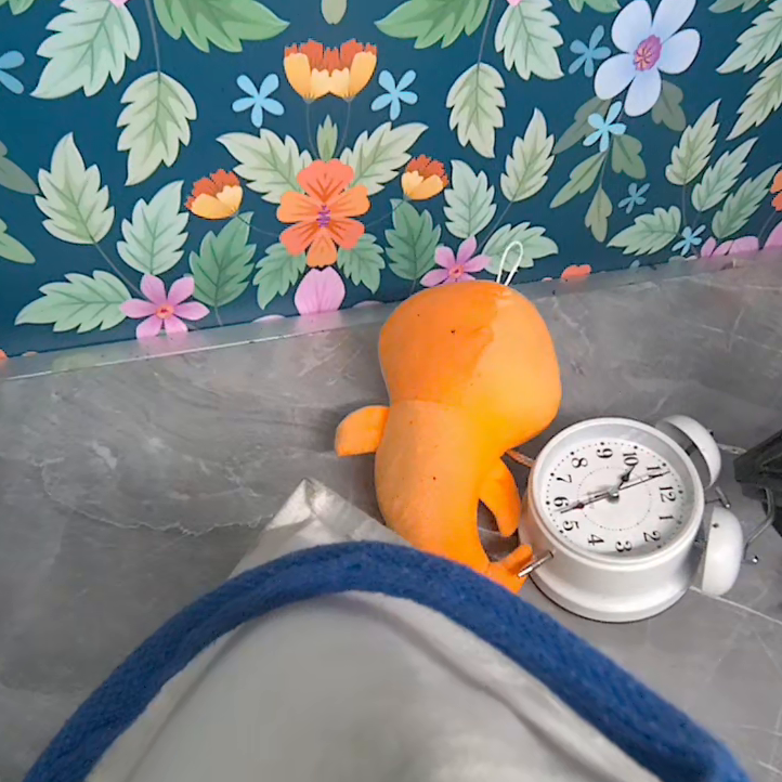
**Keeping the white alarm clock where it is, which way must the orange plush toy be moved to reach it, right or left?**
right

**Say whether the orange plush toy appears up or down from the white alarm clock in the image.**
up

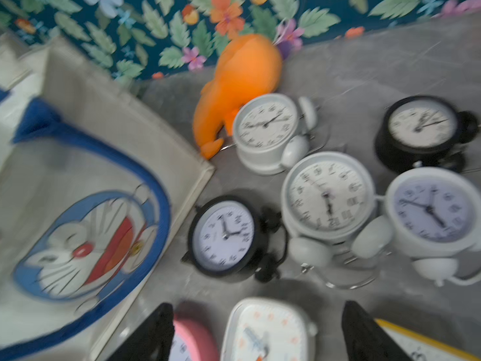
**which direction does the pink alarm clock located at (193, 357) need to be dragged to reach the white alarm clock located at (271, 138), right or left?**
right

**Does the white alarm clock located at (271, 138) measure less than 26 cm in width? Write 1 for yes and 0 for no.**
1

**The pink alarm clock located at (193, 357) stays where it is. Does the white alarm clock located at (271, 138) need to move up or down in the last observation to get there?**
down

